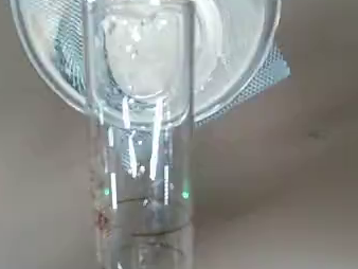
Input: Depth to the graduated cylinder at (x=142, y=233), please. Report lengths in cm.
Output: 11.9
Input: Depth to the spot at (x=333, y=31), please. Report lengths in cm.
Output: 40.4
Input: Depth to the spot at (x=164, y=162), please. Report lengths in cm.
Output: 11.7
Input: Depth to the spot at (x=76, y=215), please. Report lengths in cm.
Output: 39.6
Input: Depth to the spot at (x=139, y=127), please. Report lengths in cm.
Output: 11.4
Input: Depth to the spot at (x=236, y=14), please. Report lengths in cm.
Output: 26.5
